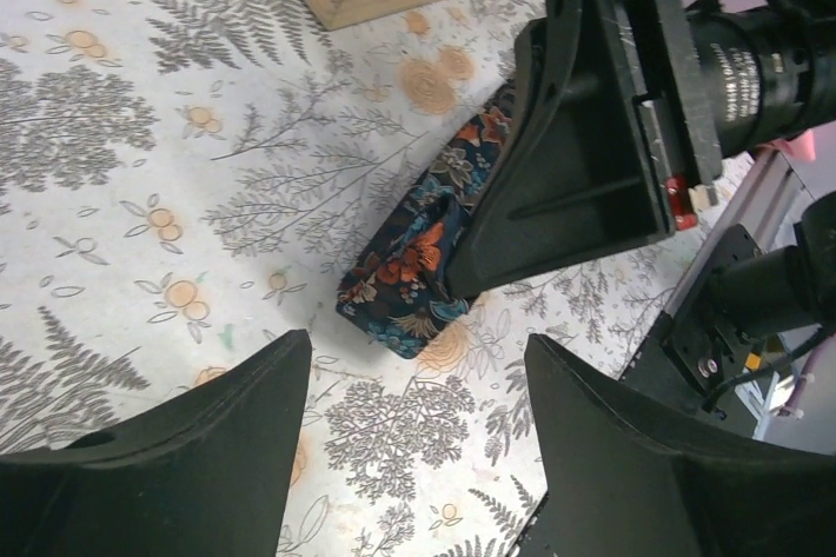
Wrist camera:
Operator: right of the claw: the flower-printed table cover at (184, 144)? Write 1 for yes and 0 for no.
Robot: 0
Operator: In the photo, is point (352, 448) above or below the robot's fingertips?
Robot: below
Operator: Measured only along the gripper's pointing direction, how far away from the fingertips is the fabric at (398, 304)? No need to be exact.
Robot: 4 centimeters
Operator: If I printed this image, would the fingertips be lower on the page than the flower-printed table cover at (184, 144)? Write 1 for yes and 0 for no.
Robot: 1
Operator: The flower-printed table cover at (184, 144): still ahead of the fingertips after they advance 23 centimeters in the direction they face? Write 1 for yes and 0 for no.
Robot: 0
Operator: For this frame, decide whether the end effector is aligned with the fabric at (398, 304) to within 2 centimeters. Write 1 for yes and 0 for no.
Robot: 0
